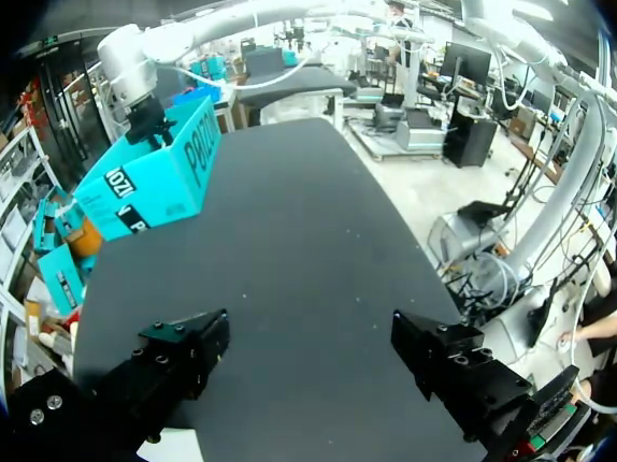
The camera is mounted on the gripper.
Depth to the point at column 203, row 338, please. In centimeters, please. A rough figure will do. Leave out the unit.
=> 8
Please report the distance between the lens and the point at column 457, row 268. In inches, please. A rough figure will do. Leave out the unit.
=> 36
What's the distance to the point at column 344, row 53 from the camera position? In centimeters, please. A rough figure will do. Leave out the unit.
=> 334
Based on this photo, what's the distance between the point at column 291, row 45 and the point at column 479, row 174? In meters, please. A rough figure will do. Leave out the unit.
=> 3.64
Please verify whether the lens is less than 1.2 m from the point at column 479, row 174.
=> No
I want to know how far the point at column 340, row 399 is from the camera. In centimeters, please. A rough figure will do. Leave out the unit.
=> 20
